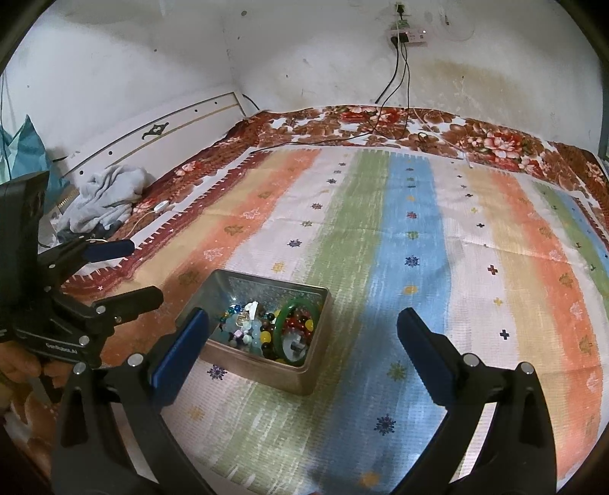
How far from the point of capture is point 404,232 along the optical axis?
1.231 feet

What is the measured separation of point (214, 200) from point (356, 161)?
16.02 inches

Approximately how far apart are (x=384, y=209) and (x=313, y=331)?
0.286m

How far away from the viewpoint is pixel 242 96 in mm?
1153

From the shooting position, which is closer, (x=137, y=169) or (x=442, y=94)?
(x=137, y=169)

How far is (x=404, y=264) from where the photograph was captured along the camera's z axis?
1.060ft

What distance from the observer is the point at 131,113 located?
0.673 metres

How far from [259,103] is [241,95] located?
0.420ft

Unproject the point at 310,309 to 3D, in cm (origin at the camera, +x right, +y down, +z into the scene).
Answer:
(0.7, 6.9, 25.3)

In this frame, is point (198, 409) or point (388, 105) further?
point (388, 105)

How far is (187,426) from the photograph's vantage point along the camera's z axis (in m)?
0.176

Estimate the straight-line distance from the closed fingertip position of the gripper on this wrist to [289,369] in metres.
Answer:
0.070

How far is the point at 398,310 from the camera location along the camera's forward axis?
264 millimetres

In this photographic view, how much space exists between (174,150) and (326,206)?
0.820 meters

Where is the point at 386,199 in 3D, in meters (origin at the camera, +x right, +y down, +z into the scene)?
(0.171, -0.099, 0.461)

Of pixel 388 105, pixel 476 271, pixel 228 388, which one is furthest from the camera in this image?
pixel 388 105

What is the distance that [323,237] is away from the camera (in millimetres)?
396

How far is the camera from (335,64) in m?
0.877

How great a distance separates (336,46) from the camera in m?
0.806

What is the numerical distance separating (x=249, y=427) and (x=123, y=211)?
2.219ft

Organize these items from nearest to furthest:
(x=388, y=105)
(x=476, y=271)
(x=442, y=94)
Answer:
(x=476, y=271), (x=442, y=94), (x=388, y=105)

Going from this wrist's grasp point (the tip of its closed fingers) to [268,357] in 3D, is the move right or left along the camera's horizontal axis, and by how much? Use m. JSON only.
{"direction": "left", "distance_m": 0.041}

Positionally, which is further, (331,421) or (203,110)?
(203,110)

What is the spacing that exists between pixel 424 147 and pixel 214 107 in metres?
1.036

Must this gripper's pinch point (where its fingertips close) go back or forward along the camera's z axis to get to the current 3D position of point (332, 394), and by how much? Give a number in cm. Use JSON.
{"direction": "forward", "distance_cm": 6.9}

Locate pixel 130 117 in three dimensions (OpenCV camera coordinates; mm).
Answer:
(-741, -548, 673)

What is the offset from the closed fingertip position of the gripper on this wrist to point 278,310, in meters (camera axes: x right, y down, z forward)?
(-0.033, 0.040, 0.147)
